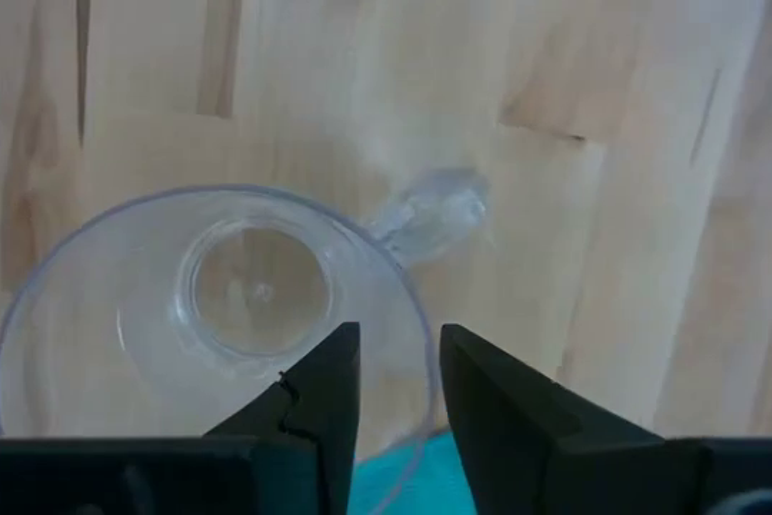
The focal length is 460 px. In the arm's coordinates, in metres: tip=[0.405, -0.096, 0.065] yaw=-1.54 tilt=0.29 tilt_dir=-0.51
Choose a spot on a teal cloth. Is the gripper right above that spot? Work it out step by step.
Teal cloth: pixel (436, 491)
Where the gripper would land: (363, 297)
Error right in the picture ≈ 0.026 m
Error up in the picture ≈ -0.073 m
Picture right, in the arm's axes = (cos(yaw), sin(yaw)) = (cos(-1.54), sin(-1.54)) = (0.031, -1.000)
Picture up, in the arm's axes = (-sin(yaw), cos(yaw)) = (1.000, 0.031)
Move = error right · picture right + error up · picture up = 0.026 · (0.031, -1.000) + (-0.073) · (1.000, 0.031) = (-0.072, -0.028) m
Goal = tip + move = (0.405, -0.096) + (-0.072, -0.028) = (0.333, -0.124) m
Distance to move = √((-0.072)² + (-0.028)²) = 0.077 m
Lined up (within 0.02 m)? 0.077 ≥ 0.02, so no
